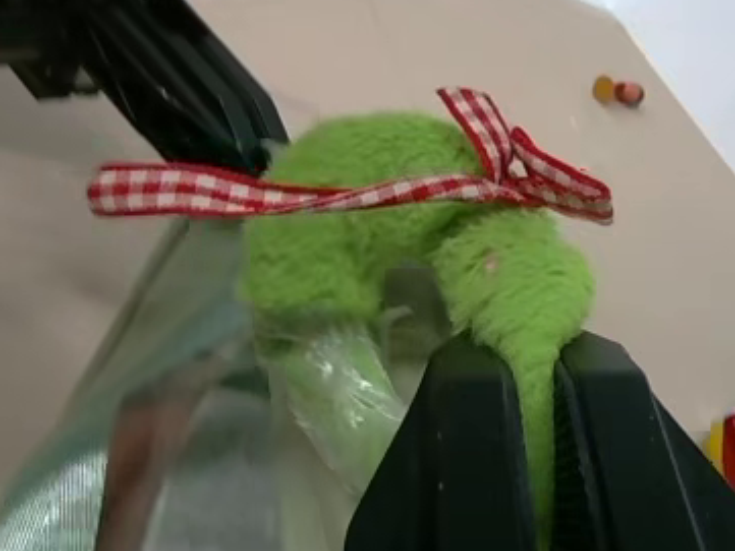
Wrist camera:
- Can you tell how far pixel [465, 366] is from the camera?
Options: 3.8cm | 8.0cm | 16.8cm | 1.8cm
- 8.0cm
- which one is more distant pixel [25, 312] or pixel [442, 350]
Options: pixel [442, 350] | pixel [25, 312]
- pixel [25, 312]
- Depth order question: does pixel [469, 255] come after pixel [564, 377] going away from the camera?
Options: Yes | No
- Yes
